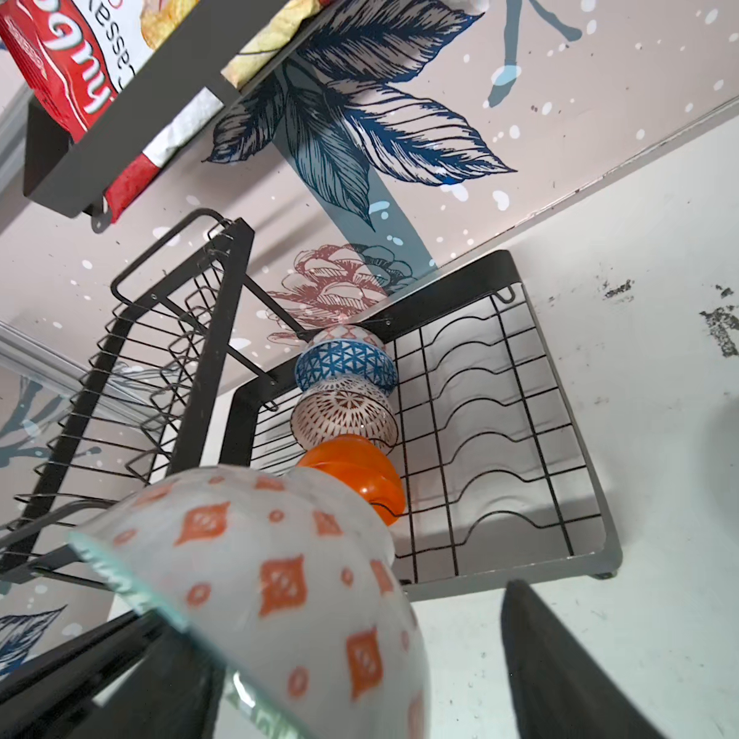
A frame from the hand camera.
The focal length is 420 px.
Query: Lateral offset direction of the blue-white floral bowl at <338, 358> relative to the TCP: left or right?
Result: I'd say left.
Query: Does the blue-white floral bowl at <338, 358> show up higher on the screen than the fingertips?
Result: Yes.
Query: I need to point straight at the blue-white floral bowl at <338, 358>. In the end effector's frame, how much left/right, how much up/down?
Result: Shift 2.5 centimeters to the left and 10.4 centimeters down.
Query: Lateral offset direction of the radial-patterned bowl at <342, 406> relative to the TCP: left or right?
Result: I'd say left.
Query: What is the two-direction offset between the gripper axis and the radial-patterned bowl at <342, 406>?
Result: The in-plane displacement from the gripper axis to the radial-patterned bowl at <342, 406> amounts to 2.1 centimeters to the left and 13.4 centimeters down.
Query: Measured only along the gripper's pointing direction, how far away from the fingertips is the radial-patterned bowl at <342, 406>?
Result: About 29.0 centimeters, forward only.
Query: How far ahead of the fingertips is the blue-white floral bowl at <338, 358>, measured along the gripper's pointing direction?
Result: 33.2 centimeters ahead.
